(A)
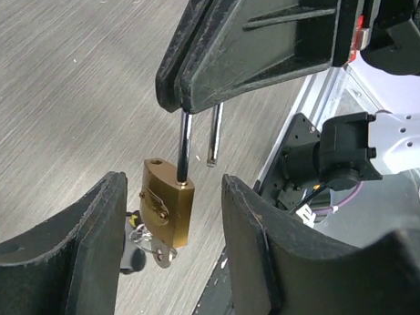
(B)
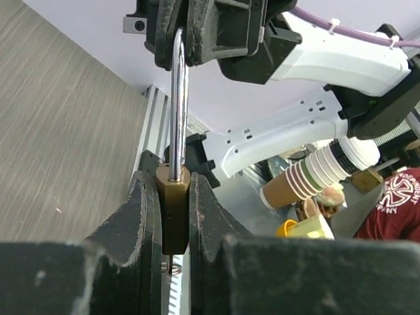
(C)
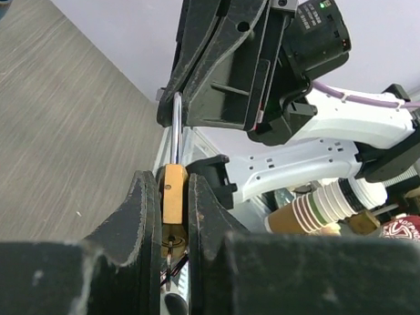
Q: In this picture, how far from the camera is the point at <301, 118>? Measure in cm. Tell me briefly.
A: About 38.4 centimetres from the camera.
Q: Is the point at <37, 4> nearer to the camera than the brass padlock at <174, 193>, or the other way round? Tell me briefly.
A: Going with the brass padlock at <174, 193>.
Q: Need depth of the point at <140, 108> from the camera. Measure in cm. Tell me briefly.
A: About 72.6 centimetres from the camera.
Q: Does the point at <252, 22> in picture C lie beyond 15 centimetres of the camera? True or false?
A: true
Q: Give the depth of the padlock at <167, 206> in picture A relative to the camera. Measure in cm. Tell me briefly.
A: Close to 13.9 centimetres.
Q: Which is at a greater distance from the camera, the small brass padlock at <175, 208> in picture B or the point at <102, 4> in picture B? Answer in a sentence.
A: The point at <102, 4> in picture B is the more distant one.
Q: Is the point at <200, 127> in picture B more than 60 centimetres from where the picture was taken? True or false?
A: true
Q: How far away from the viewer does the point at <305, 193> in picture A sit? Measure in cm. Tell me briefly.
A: Roughly 57.1 centimetres.
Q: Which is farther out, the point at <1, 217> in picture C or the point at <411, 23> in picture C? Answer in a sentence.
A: The farther one is the point at <411, 23> in picture C.
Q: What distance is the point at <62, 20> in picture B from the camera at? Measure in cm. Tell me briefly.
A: About 67.6 centimetres.
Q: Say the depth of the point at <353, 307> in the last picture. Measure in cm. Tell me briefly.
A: Looks like 3.2 centimetres.
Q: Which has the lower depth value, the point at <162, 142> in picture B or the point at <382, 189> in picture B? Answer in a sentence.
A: The point at <162, 142> in picture B sits closer.
